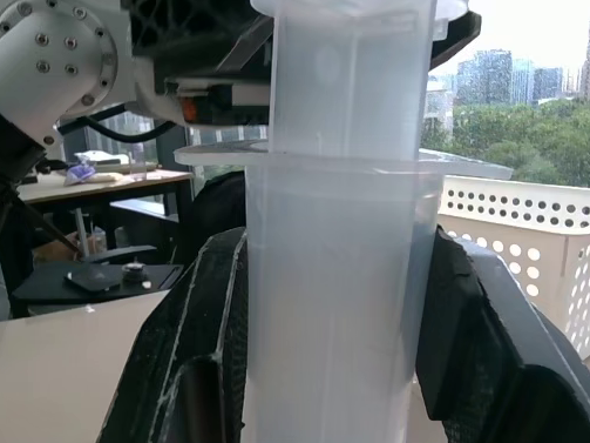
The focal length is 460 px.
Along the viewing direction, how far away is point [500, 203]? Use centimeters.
About 54.5cm

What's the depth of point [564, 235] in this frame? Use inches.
About 12.7in

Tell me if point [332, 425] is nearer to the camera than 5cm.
No

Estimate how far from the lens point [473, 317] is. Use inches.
About 2.7in

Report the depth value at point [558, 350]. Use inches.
About 2.5in

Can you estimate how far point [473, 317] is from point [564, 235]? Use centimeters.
About 29.9cm

